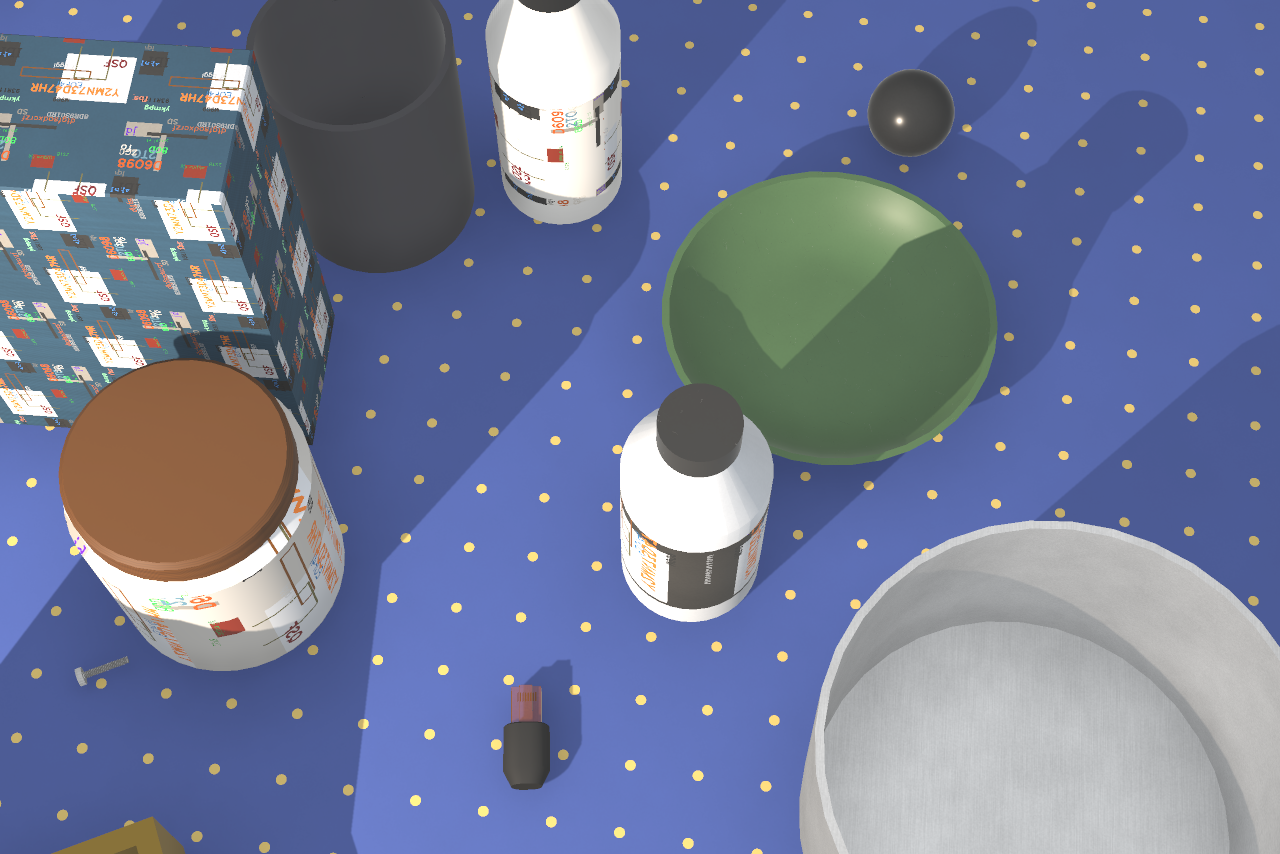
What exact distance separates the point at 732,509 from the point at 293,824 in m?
0.21

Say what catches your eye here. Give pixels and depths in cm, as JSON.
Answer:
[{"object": "jar", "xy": [202, 513], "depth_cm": 62.5}, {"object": "ball", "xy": [911, 112], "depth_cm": 78.7}]

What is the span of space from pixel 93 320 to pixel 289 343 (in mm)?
74

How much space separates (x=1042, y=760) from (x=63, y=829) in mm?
374

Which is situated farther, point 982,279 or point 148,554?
point 982,279

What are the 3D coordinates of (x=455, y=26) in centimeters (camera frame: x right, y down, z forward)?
(-8.6, -18.8, 84.9)

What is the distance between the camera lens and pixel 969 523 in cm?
74.2

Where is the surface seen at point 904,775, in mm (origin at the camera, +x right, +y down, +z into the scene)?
(101, 133, 693)

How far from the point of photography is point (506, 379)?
0.77m

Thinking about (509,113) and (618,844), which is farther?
(509,113)

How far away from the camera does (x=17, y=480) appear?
749 mm

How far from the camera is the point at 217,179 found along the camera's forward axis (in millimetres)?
591

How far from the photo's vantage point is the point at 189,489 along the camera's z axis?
62.9cm

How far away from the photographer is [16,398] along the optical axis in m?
0.74

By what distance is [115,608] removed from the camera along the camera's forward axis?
725mm

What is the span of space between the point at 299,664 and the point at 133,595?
94 millimetres

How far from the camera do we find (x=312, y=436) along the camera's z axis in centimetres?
75.4

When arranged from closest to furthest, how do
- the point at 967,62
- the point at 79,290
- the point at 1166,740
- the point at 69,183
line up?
the point at 69,183 → the point at 79,290 → the point at 1166,740 → the point at 967,62
